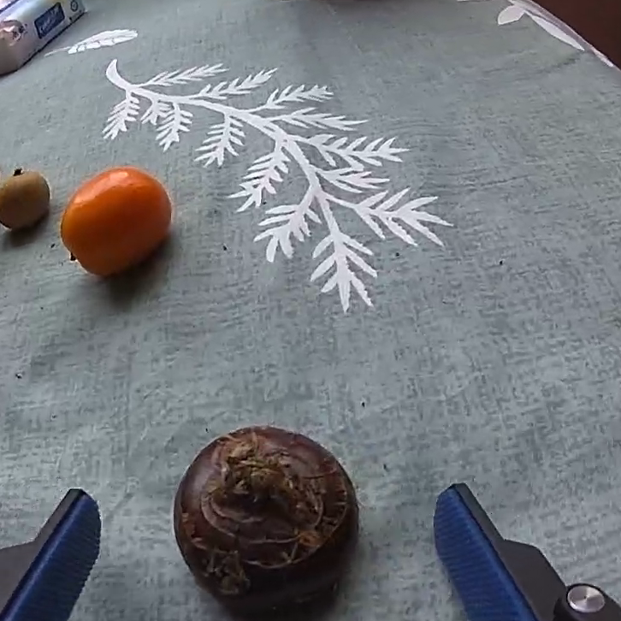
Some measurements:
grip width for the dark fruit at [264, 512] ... 4.0 centimeters
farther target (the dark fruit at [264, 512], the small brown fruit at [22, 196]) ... the small brown fruit
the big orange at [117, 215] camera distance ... 17.2 centimeters
